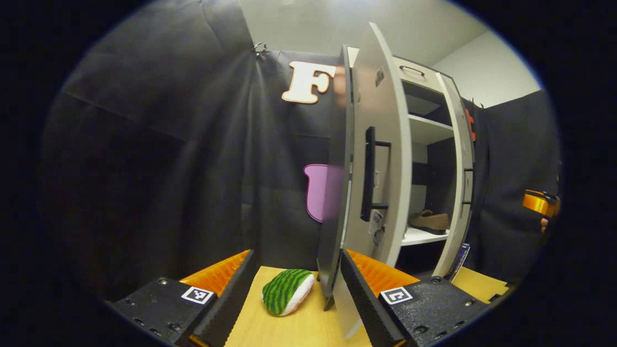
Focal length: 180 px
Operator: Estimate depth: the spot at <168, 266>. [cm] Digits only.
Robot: 28.0
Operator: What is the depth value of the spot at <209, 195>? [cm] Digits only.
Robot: 50.7
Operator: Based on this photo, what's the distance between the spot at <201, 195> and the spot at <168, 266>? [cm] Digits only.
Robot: 27.1
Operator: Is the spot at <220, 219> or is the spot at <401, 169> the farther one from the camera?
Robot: spot at <220, 219>
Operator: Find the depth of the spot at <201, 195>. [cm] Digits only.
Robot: 46.3
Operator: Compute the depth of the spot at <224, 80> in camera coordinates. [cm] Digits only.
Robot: 50.0
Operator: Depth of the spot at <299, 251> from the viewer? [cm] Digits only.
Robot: 77.5
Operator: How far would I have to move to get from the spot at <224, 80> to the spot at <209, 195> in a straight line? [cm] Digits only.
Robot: 46.7
